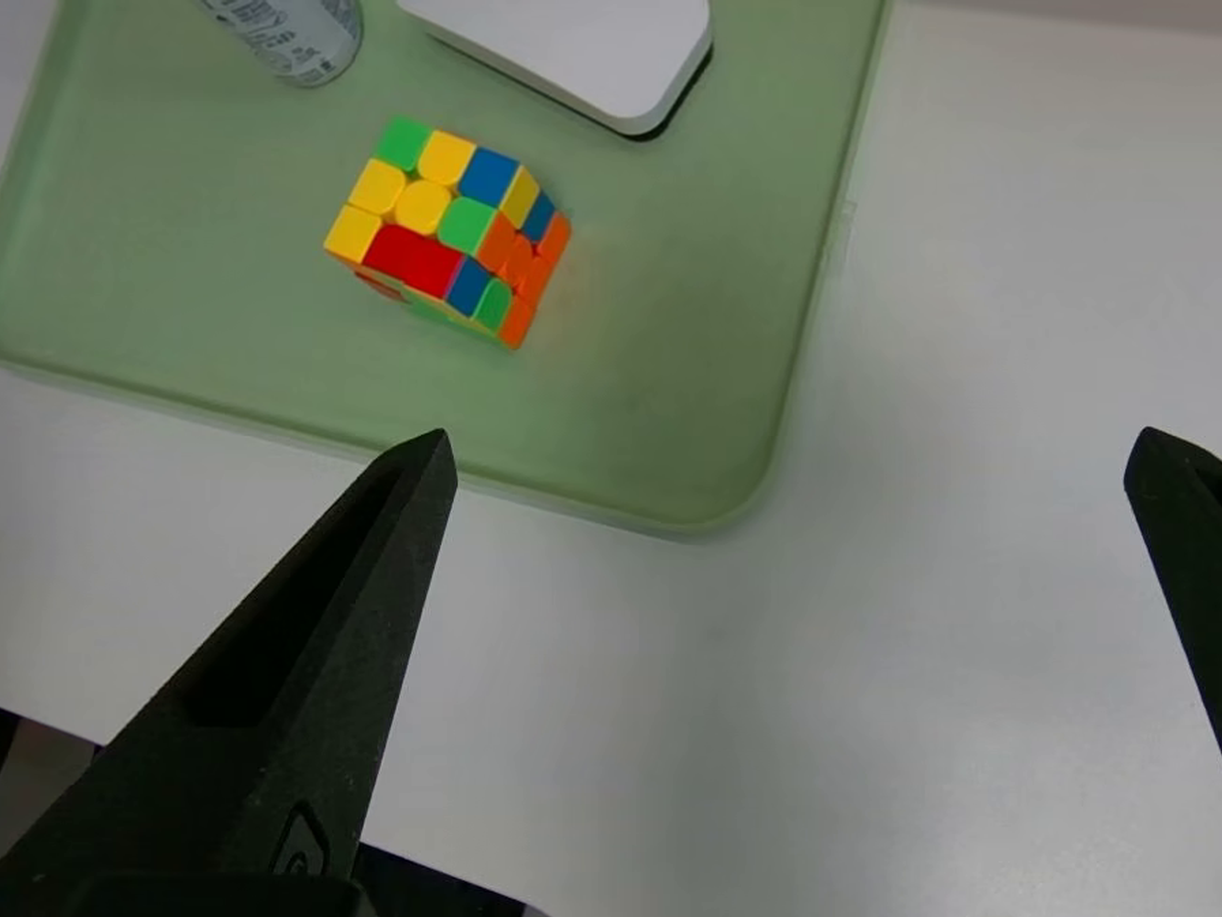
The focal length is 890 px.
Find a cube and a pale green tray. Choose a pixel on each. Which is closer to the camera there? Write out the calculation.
Cube: pixel (452, 229), depth ≈ 29.9 cm
Pale green tray: pixel (155, 288), depth ≈ 38.8 cm
Compare the depths: 29.9 < 38.8
Closer to the camera: cube
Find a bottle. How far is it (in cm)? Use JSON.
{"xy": [314, 42], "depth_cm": 36.5}
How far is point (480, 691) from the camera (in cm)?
33.4
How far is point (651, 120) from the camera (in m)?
0.335
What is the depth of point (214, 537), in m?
0.365
